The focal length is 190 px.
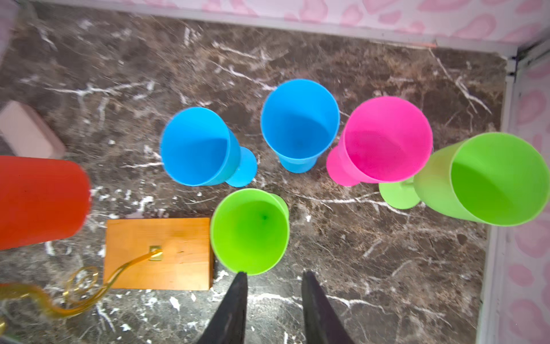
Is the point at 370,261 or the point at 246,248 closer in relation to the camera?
the point at 246,248

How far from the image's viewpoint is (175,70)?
41.8 centimetres

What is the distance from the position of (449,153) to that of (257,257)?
0.23 metres

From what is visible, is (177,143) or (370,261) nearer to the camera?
(177,143)

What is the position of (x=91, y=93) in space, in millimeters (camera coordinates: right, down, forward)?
(-414, -171, 437)

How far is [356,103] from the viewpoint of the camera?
0.36 metres

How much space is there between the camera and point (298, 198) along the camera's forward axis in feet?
1.18

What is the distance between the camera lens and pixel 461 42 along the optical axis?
14.51 inches

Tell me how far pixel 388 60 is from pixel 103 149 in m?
0.61

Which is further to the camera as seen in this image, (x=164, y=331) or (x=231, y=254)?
(x=164, y=331)

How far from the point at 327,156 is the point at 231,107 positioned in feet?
0.70

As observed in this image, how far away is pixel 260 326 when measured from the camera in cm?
34.5

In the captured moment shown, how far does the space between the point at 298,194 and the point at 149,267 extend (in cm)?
30.5

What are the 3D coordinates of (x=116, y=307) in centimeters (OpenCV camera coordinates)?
(-30.9, 24.8, 37.9)

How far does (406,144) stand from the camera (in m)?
0.22

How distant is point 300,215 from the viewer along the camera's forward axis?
0.36m

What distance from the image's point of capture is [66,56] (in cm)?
45.6
